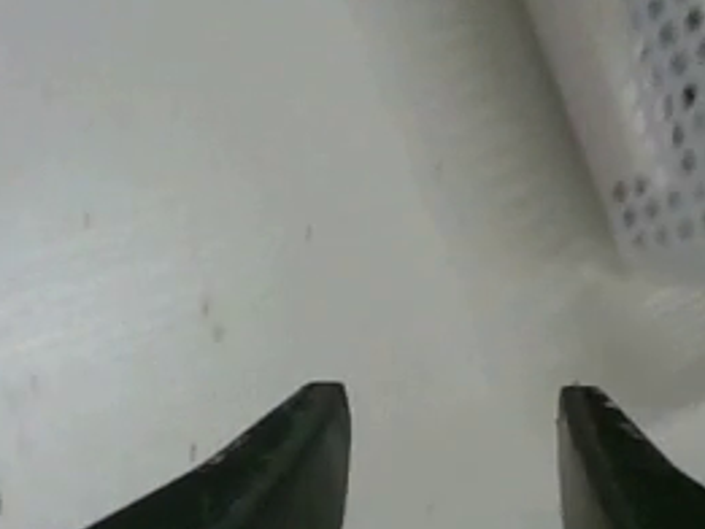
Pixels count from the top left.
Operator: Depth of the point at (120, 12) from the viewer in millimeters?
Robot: 324
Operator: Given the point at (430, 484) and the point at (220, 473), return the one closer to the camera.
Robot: point at (220, 473)
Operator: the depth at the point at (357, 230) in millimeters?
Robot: 350
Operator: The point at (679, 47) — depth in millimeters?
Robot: 343
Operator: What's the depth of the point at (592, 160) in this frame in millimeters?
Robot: 406
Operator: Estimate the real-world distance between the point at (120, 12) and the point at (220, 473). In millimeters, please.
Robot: 241
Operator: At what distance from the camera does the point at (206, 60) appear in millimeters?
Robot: 336
